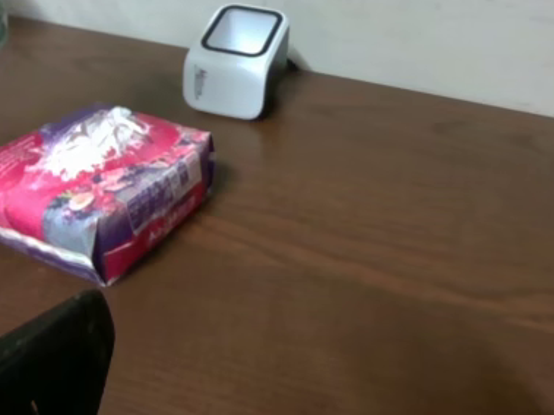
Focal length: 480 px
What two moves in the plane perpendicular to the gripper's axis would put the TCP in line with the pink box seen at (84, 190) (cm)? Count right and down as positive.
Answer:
(-15.5, 7.0)
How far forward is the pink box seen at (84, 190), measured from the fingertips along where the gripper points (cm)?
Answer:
17.7
